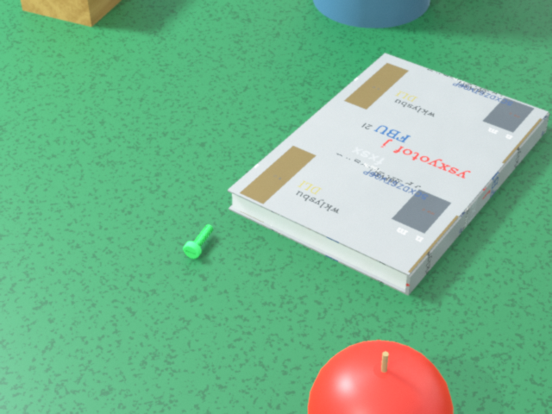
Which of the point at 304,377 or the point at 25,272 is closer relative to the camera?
the point at 304,377

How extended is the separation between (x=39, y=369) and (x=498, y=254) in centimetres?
24.8

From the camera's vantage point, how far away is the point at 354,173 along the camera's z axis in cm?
56.3

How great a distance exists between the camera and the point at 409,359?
408 mm

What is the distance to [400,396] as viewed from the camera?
39.4 cm

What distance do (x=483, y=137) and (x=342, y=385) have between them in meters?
0.238

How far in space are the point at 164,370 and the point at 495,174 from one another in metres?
0.222

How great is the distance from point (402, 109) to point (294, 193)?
105 millimetres

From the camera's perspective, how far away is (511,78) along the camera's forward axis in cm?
66.0

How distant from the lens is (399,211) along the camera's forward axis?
0.538m

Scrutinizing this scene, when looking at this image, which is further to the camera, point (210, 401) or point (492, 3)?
point (492, 3)

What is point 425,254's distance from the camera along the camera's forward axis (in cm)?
51.2

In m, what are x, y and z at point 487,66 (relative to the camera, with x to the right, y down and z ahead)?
(0.144, -0.096, 0.670)

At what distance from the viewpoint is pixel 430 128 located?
1.948ft

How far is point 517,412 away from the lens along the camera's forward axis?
0.454 metres

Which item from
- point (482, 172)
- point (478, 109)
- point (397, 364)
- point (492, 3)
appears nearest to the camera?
point (397, 364)

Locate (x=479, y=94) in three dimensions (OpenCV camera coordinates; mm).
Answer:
(128, -71, 620)
